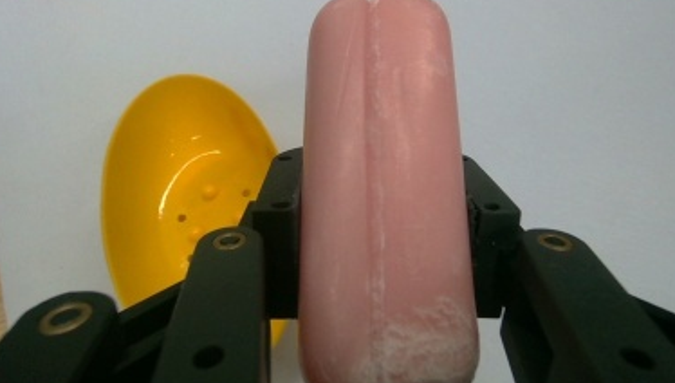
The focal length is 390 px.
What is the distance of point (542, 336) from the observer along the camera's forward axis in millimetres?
67

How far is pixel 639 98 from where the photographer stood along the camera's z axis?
0.251 m

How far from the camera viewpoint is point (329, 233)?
0.074 meters

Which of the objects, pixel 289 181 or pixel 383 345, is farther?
pixel 289 181

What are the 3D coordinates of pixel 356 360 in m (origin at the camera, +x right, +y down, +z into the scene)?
(0.003, 0.028, 0.066)

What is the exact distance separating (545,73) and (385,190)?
23.9 cm

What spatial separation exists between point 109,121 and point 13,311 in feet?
0.353

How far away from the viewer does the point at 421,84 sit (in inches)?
3.14

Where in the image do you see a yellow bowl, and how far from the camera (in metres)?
[175,190], 0.185 metres

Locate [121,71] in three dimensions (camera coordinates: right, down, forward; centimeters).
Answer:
(-13.3, -7.4, 24.3)

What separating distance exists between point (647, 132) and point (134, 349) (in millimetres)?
295

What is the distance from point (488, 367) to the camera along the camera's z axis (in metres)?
0.183

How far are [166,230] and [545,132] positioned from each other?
22.1cm

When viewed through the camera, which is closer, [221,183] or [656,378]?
[656,378]

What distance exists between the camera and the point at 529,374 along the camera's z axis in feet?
0.227

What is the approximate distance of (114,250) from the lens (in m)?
0.150

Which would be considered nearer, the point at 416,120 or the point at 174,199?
the point at 416,120

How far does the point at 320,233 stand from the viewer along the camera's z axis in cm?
7.5

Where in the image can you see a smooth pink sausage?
(381, 190)
